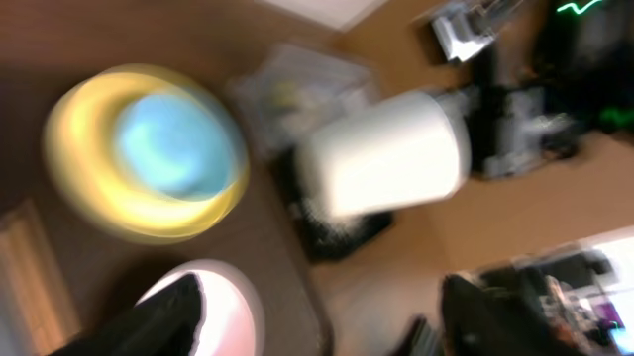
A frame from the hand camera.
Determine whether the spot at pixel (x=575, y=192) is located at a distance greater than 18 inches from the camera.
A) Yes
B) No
A)

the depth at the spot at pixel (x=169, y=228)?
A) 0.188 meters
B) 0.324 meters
B)

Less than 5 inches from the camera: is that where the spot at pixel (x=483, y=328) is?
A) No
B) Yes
B)

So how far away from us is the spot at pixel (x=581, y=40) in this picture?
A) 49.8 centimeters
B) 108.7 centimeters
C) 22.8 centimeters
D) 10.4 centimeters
C)

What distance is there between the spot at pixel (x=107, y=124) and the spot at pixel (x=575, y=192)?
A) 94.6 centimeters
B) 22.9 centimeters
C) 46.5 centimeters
A)

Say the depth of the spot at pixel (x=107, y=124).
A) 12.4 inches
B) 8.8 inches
A)

